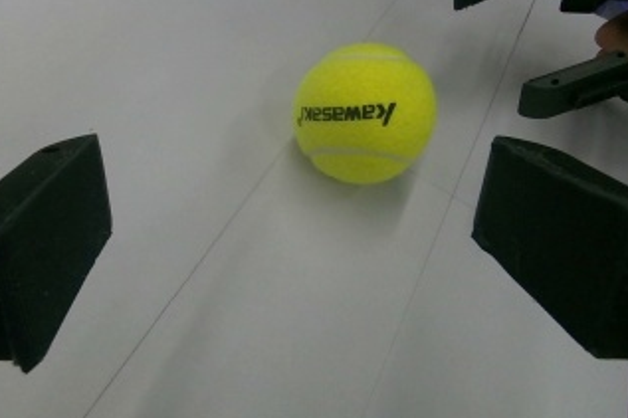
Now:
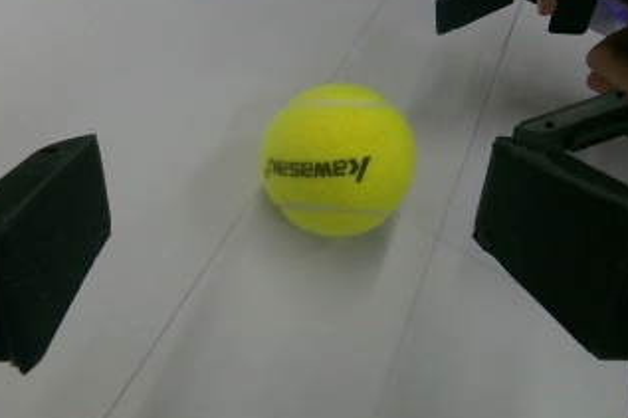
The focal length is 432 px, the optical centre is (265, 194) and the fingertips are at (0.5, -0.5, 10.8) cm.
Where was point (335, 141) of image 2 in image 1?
[364, 88]
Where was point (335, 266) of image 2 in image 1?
[358, 214]
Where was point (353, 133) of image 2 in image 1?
[381, 81]
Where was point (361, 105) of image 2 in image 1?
[388, 59]
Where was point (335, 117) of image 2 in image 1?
[365, 67]
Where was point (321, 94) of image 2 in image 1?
[352, 49]
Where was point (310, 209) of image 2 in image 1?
[338, 152]
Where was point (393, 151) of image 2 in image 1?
[416, 100]
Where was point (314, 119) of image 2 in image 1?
[345, 69]
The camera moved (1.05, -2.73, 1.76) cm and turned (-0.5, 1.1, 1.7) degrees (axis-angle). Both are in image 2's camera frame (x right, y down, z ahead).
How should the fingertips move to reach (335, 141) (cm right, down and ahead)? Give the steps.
Same point in image 1: (364, 88)
Lens distortion: small
With the camera's turn undone = (364, 88) rotated by (0.5, -1.1, -1.7) degrees = (352, 82)
Shift in y = 82 − 141 = -59 px
Pixels from centre = 82 − 194 = -112 px
Depth = (focal length × move down − pixels from centre × move ahead) / shift = (432 × (-2.73) − (-112) × 1.76) / (-59) = (-1179.36 − (-197.12)) / (-59) = -982.24 / (-59) = 16.6 cm
Right of the camera = (x − centre x) × depth / focal length = (335 − 265) × 16.6 / 432 = 2.7 cm
Down from the camera = (y − centre y) × depth / focal length = (141 − 194) × 16.6 / 432 = -2.0 cm
Offset = (right, down, depth) − fingertips = (2.7, -2.0, 16.6) − (0.5, -0.5, 10.8) = (2.2, -1.5, 5.8) cm
Between the fingers? no
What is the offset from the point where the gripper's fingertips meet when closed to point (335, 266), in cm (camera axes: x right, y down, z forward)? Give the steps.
Same point in image 1: (358, 214)
Lens distortion: small
With the camera's turn undone = (358, 214) rotated by (0.5, -1.1, -1.7) degrees = (350, 208)
Shift in y = 208 − 266 = -58 px
Pixels from centre = 208 − 194 = 14 px
Depth = (focal length × move down − pixels from centre × move ahead) / shift = (432 × (-2.73) − 14 × 1.76) / (-58) = (-1179.36 − 24.64) / (-58) = -1204 / (-58) = 20.8 cm
Right of the camera = (x − centre x) × depth / focal length = (335 − 265) × 20.8 / 432 = 3.4 cm
Down from the camera = (y − centre y) × depth / focal length = (266 − 194) × 20.8 / 432 = 3.5 cm
Offset = (right, down, depth) − fingertips = (3.4, 3.5, 20.8) − (0.5, -0.5, 10.8) = (2.9, 4.0, 10.0) cm
Between the fingers? no
